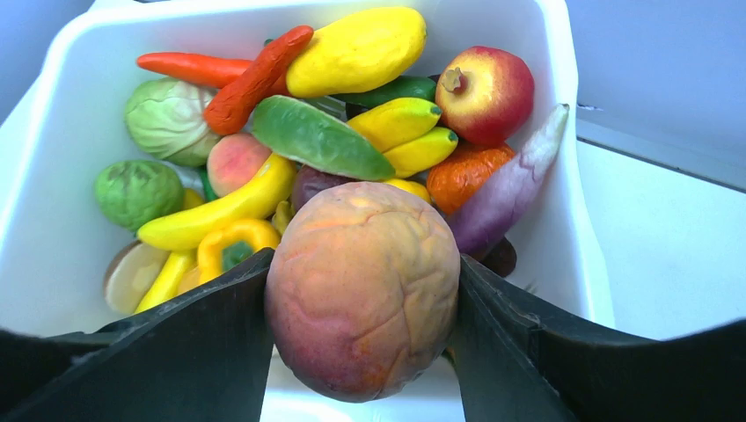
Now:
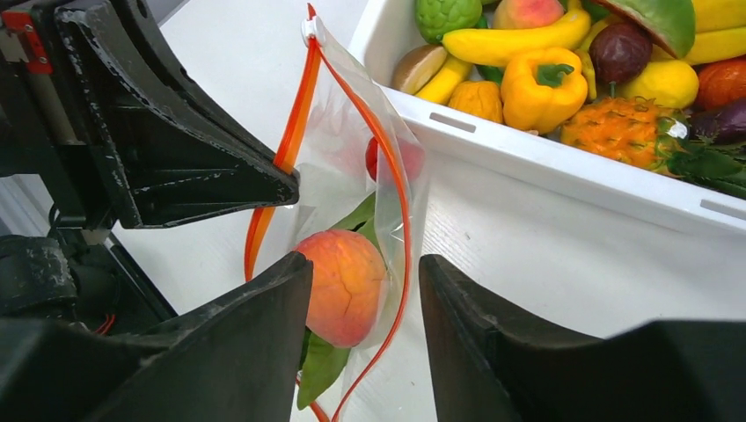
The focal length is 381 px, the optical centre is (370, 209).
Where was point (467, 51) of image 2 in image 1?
[162, 243]
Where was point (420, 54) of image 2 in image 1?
[116, 261]
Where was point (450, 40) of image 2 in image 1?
[143, 236]
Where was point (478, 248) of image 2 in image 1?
out of view
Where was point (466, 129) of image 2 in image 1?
hidden
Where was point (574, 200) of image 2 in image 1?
hidden
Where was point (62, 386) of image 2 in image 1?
on the gripper
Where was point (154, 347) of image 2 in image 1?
on the gripper
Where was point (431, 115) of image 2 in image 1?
hidden
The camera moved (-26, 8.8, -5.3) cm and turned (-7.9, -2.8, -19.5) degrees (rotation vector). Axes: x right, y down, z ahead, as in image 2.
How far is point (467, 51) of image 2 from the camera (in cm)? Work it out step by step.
Match in image 1: (162, 243)
Lens distortion: small
Corrected for the turn = (162, 243) rotated by (7.9, 2.8, 19.5) degrees = (193, 124)
Shift in x = 193 - 467 = -274 px
Pixels from centre = 193 - 370 = -177 px
Depth = (focal length * move right - pixels from centre * move ahead) / shift = (381 * (-26) - (-177) * (-5.3)) / (-274) = (-9906 - 938.1) / (-274) = -10844.1 / (-274) = 39.6 cm
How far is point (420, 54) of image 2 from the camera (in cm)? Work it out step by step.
Match in image 1: (116, 261)
Lens distortion: small
Corrected for the turn = (116, 261) rotated by (7.9, 2.8, 19.5) degrees = (146, 126)
Shift in x = 146 - 420 = -274 px
Pixels from centre = 146 - 370 = -224 px
Depth = (focal length * move right - pixels from centre * move ahead) / shift = (381 * (-26) - (-224) * (-5.3)) / (-274) = (-9906 - 1187.2) / (-274) = -11093.2 / (-274) = 40.5 cm
